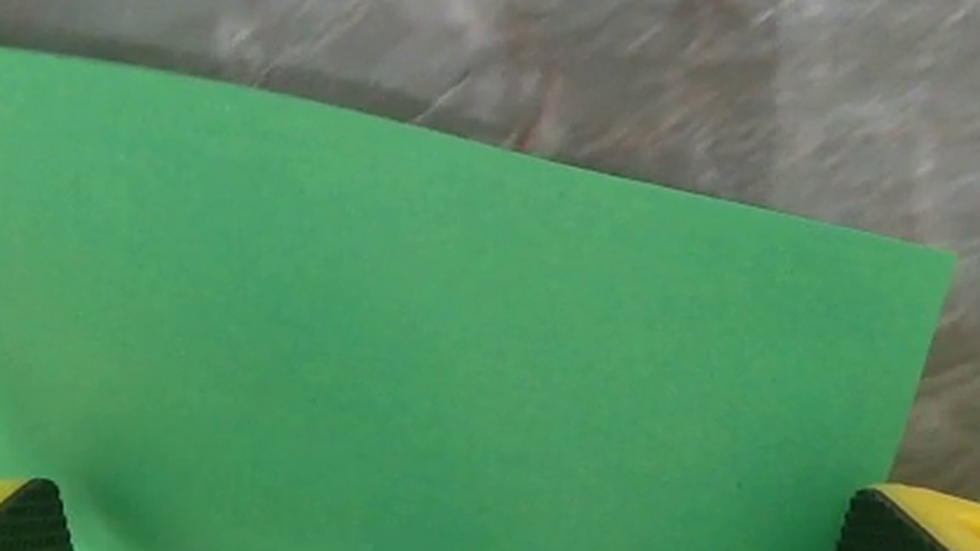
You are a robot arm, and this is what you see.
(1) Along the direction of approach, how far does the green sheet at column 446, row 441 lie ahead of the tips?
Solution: 0.9 centimetres
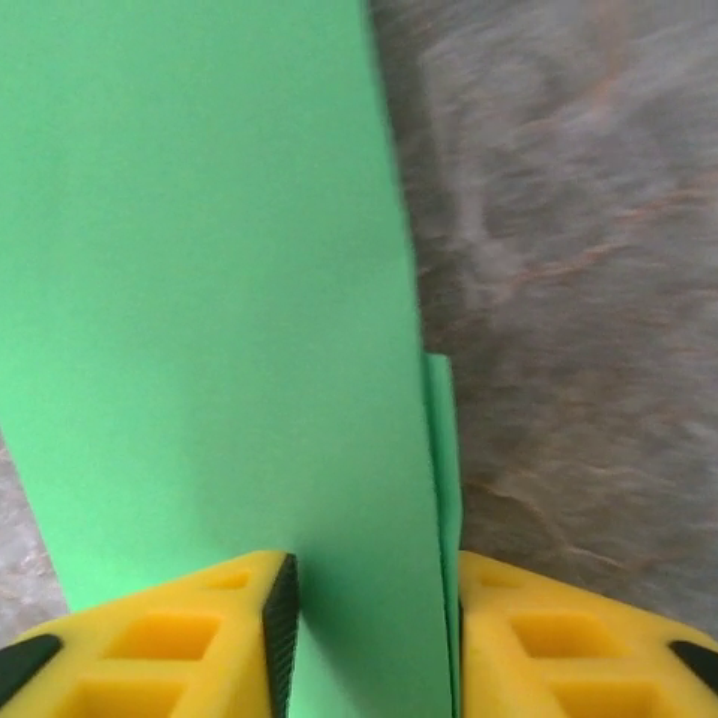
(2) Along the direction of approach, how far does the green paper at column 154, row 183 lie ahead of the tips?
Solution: 2.4 centimetres
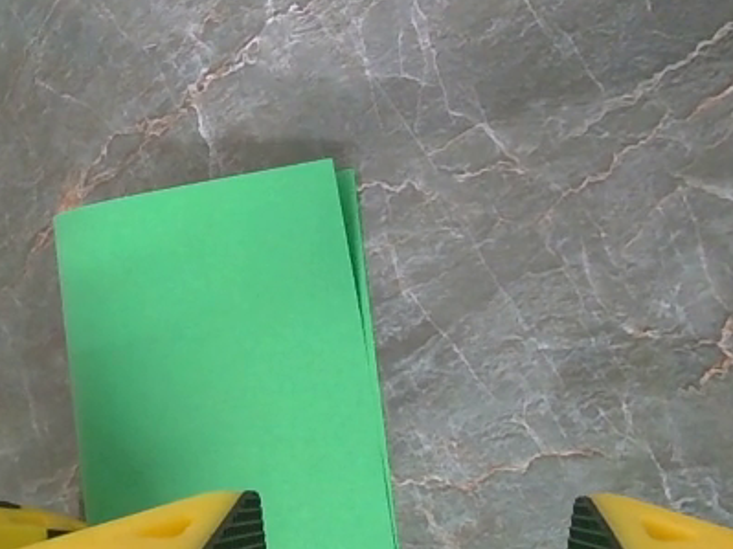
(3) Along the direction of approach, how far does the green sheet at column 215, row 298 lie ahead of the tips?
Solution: 9.2 centimetres
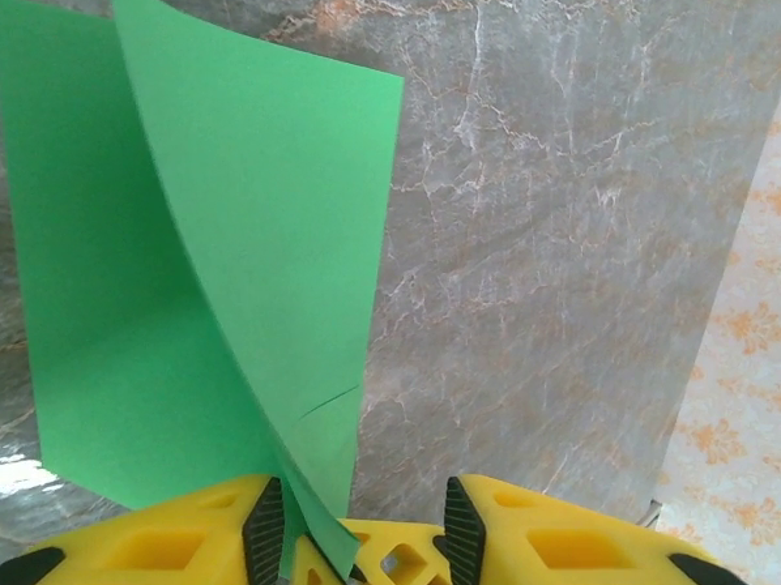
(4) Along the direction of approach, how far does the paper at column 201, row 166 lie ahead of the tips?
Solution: 4.9 centimetres
